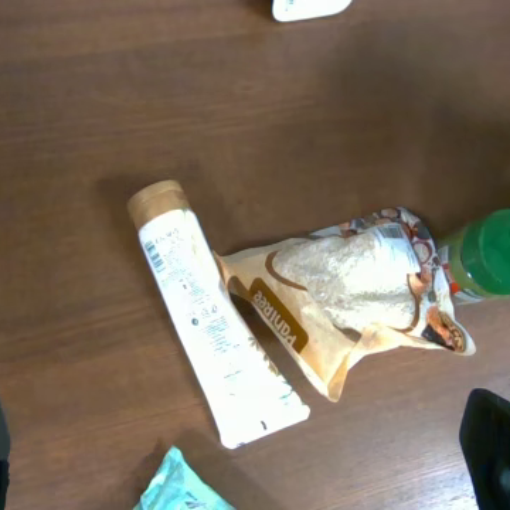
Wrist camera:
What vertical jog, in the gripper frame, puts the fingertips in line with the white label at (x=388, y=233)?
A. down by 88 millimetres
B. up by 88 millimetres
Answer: A
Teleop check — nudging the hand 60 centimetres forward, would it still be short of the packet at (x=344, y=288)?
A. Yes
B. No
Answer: B
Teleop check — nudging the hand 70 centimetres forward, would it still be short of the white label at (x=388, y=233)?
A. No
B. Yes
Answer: A
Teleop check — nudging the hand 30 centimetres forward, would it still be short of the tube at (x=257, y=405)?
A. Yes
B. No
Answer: B
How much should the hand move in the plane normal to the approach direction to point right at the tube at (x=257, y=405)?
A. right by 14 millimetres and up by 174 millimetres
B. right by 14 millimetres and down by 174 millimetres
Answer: B
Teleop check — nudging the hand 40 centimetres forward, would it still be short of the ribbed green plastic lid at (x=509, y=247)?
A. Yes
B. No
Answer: B
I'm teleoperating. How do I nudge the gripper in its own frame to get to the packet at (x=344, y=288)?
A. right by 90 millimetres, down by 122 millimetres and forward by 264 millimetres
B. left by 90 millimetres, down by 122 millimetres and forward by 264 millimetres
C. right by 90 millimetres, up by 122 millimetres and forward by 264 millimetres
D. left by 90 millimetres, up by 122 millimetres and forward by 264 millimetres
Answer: A
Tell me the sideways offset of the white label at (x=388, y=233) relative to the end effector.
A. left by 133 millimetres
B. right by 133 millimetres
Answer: B
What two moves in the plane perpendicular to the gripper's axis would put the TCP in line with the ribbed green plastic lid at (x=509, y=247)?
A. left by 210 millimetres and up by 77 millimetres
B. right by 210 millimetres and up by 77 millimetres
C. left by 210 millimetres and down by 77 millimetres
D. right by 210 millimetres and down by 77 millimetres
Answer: D
